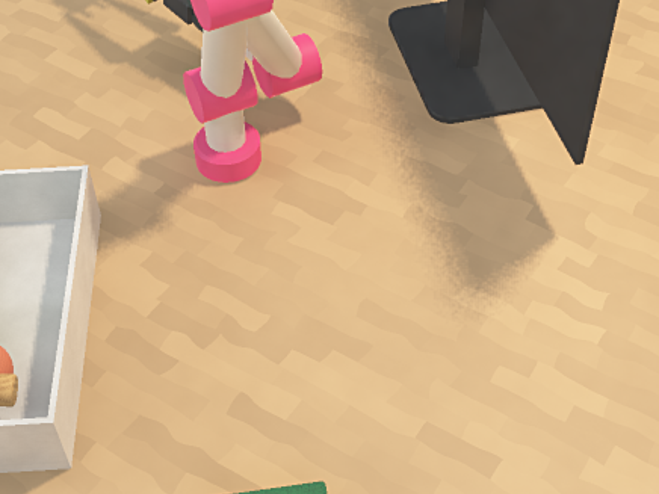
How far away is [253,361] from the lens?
3.208ft

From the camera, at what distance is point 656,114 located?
1.194m

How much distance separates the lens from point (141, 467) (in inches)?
35.72

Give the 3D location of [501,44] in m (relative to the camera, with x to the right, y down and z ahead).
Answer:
(0.210, -0.248, 1.267)

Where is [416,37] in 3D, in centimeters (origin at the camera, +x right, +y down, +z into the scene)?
(10.8, -26.1, 127.9)

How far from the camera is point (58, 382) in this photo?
2.873 feet

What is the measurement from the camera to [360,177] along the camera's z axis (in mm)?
1134

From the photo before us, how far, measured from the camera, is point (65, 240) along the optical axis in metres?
1.076

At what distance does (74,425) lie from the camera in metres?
0.929

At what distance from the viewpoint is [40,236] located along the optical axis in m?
1.081

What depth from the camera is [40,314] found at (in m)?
1.013
